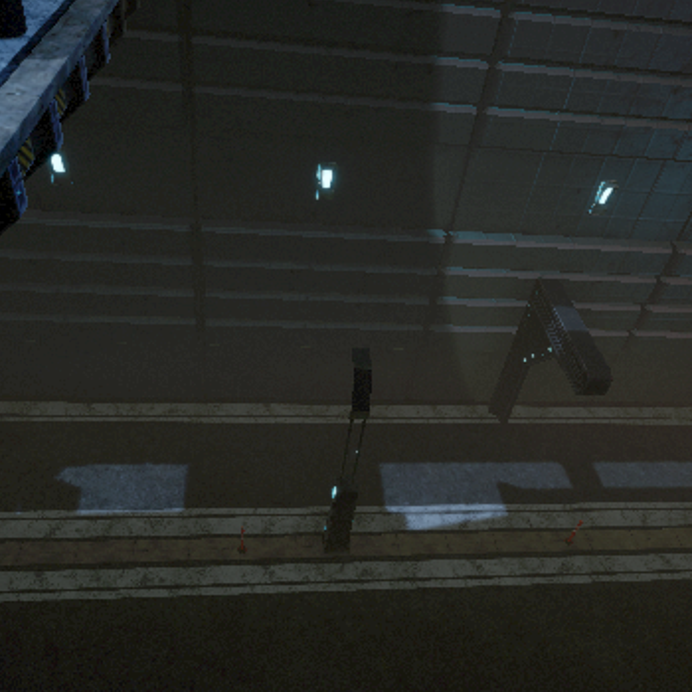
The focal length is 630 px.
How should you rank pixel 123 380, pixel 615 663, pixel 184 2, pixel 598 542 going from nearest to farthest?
pixel 184 2 → pixel 615 663 → pixel 598 542 → pixel 123 380

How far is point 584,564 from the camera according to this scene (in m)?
15.8

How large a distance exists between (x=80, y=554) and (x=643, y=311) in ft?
51.6

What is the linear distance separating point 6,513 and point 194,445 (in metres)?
4.64

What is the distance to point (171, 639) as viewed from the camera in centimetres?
1343

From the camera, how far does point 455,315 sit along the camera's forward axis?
16.9 meters

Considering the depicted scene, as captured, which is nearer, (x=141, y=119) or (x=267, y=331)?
(x=141, y=119)

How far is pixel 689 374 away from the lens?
64.4ft

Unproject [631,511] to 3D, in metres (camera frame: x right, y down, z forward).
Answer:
(7.74, 4.46, 17.19)

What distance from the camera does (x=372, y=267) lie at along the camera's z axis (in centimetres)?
1565

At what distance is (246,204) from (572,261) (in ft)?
27.1

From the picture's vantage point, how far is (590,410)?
783 inches

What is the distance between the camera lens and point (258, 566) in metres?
14.9

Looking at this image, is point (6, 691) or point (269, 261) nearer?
point (6, 691)

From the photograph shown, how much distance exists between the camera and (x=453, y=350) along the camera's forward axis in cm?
1804

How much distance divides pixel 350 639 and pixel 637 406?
12100 mm

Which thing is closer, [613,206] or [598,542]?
[613,206]

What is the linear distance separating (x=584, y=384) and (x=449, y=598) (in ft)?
19.1

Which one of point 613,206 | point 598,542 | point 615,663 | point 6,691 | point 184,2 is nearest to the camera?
point 184,2

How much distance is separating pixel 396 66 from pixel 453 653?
1234 cm

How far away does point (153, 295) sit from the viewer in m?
15.5

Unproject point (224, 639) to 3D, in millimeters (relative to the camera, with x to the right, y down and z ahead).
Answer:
(-2574, 6218, 13555)

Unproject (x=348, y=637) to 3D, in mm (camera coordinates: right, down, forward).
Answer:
(70, 6323, 13868)
